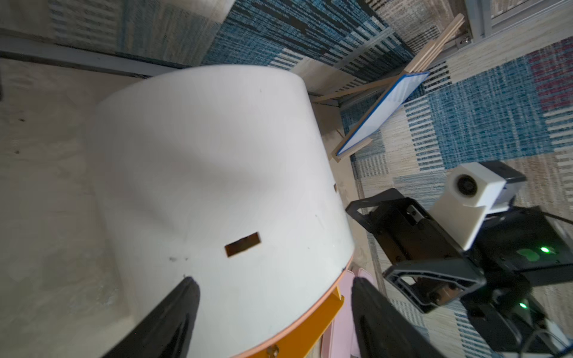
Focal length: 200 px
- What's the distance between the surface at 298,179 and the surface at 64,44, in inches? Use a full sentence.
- The surface at 64,44 lies at a distance from the surface at 298,179 of about 14.8 in.
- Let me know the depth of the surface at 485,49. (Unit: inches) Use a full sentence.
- In camera coordinates, the surface at 485,49 has a depth of 19.6 in.
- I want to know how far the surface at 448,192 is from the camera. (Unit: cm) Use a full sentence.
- Seen from the camera, the surface at 448,192 lies at a depth of 22.7 cm.
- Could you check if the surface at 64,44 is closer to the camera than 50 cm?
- yep
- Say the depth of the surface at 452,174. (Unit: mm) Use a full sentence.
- The distance from the camera to the surface at 452,174 is 214 mm.
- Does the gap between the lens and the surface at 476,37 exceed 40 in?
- nope
